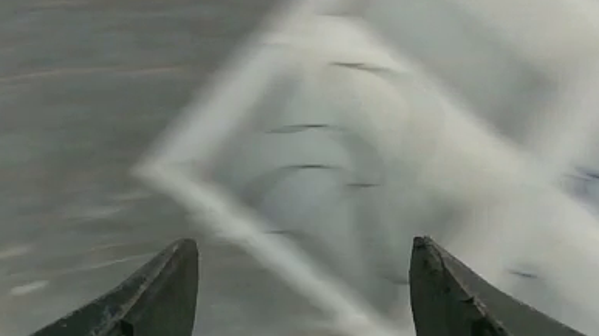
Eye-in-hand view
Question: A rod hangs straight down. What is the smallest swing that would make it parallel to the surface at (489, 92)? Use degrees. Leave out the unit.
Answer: 89

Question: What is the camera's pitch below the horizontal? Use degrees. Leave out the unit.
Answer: 74

